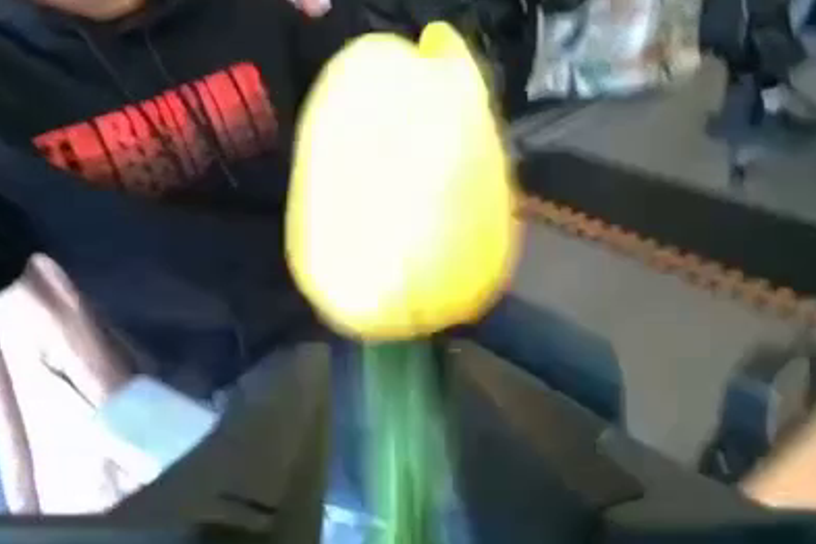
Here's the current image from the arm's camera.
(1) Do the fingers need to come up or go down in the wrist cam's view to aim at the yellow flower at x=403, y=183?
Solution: Up.
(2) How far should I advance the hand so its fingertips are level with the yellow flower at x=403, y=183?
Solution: ~1.1 centimetres.
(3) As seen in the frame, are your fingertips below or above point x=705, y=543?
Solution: Above.
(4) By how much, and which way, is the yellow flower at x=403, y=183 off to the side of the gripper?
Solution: Right: 0.5 centimetres.
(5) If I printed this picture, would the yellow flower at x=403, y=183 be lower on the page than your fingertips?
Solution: No.
